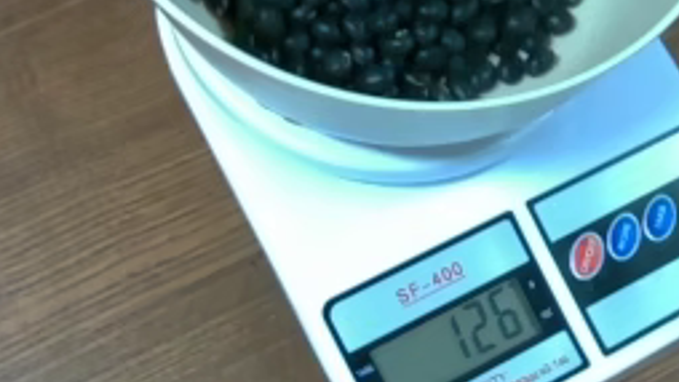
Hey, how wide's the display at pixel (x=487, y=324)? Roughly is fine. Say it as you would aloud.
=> two centimetres
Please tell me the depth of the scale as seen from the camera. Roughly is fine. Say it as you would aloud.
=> twenty-seven centimetres
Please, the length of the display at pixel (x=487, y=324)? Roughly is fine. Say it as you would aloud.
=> five centimetres
